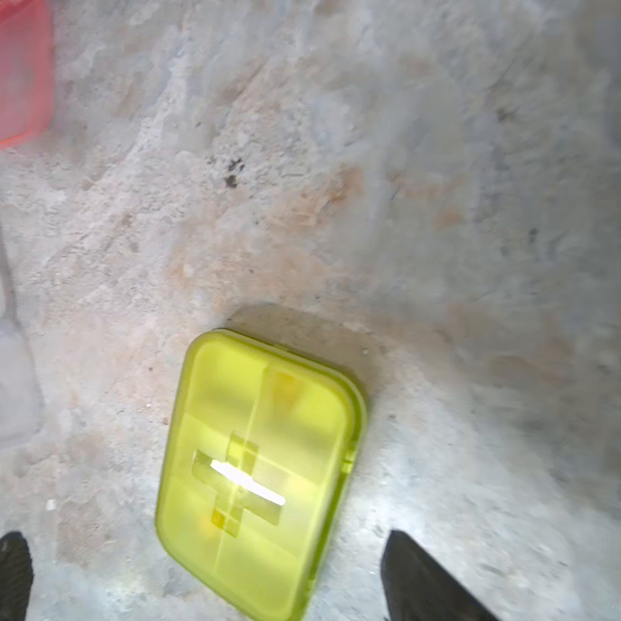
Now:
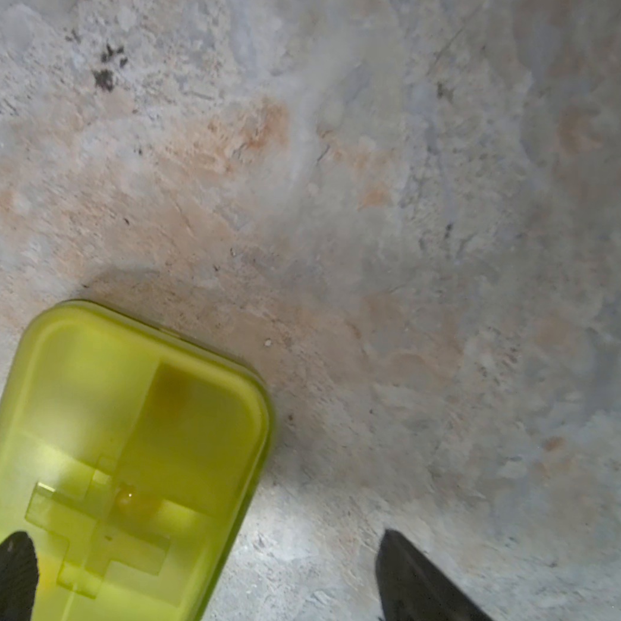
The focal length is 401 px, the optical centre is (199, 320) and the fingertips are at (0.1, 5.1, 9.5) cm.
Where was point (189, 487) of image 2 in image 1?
[300, 463]
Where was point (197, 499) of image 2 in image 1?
[307, 473]
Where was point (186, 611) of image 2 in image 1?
[305, 561]
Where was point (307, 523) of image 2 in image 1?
[421, 515]
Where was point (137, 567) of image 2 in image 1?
[262, 516]
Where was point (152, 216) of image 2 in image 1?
[268, 265]
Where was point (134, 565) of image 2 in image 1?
[259, 515]
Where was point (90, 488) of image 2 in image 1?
[233, 459]
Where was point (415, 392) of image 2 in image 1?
[521, 392]
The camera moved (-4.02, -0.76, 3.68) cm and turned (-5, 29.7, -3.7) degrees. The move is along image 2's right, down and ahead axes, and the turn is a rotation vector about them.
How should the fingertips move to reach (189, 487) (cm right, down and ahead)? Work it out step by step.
Same point in image 1: (300, 463)
Lens distortion: small
With the camera's turn undone = (300, 463) rotated by (5, -29.7, 3.7) degrees = (79, 425)
Parallax in x = 79 - 189 = -110 px
Pixels from centre = 79 - 199 = -120 px
Depth = (focal length * move right - pixels from centre * move ahead) / parallax = (401 * (-4.02) - (-120) * 3.68) / (-110) = (-1612.02 - (-441.6)) / (-110) = -1170.42 / (-110) = 10.6 cm
Right of the camera: about -0.2 cm
Down from the camera: about 4.1 cm
Offset = (right, down, depth) - fingertips = (-0.2, 4.1, 10.6) - (0.1, 5.1, 9.5) = (-0.3, -1.0, 1.1) cm
Between the fingers? maybe
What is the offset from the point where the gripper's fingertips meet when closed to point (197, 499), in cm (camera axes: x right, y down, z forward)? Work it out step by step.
Same point in image 1: (307, 473)
Lens distortion: small
With the camera's turn undone = (307, 473) rotated by (5, -29.7, 3.7) degrees = (85, 434)
Parallax in x = 85 - 197 = -112 px
Pixels from centre = 85 - 199 = -114 px
Depth = (focal length * move right - pixels from centre * move ahead) / parallax = (401 * (-4.02) - (-114) * 3.68) / (-112) = (-1612.02 - (-419.52)) / (-112) = -1192.5 / (-112) = 10.6 cm
Right of the camera: about 0.0 cm
Down from the camera: about 4.4 cm
Offset = (right, down, depth) - fingertips = (0.0, 4.4, 10.6) - (0.1, 5.1, 9.5) = (-0.1, -0.7, 1.1) cm
Between the fingers? maybe
